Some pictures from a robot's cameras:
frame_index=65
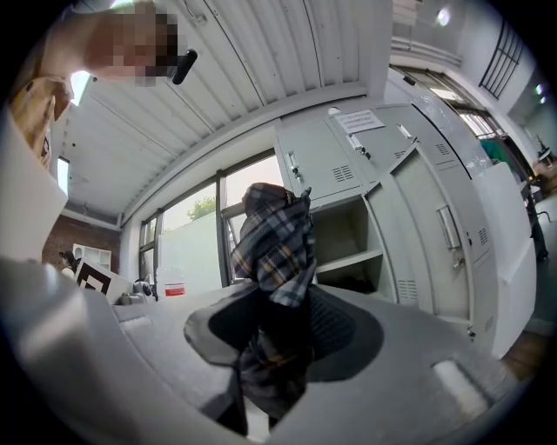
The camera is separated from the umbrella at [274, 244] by 0.10 meters.
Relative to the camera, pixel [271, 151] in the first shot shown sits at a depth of 1.63 meters.
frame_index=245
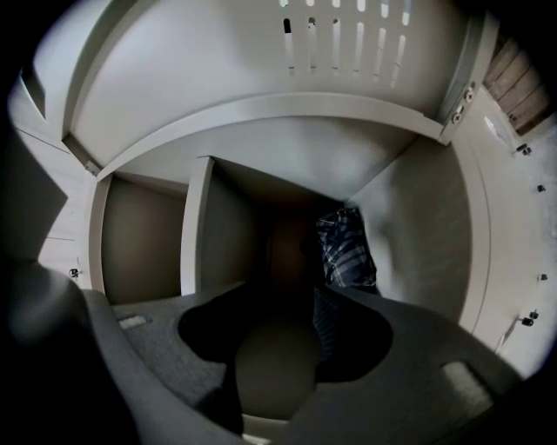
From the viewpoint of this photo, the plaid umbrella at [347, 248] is 0.16 meters away.
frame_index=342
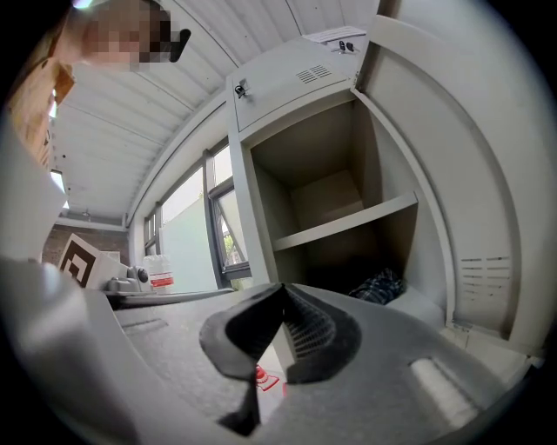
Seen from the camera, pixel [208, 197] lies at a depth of 1.30 meters.
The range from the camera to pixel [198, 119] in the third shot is 1.15 meters.
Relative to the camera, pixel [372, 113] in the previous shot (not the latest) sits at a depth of 0.04 meters.
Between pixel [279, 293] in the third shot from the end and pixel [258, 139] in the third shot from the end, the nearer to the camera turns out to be pixel [279, 293] in the third shot from the end.
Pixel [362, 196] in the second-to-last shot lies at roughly 0.19 meters from the camera.
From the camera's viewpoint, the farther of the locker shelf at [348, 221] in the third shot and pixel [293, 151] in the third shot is pixel [293, 151] in the third shot.
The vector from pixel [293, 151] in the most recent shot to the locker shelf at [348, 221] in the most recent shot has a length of 0.26 meters.
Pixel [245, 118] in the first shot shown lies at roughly 1.34 meters from the camera.
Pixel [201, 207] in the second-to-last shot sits 0.12 meters from the camera.
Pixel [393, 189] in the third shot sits 0.23 meters from the camera.
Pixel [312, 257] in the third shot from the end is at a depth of 0.10 meters.
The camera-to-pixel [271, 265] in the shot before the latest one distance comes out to 0.46 meters.
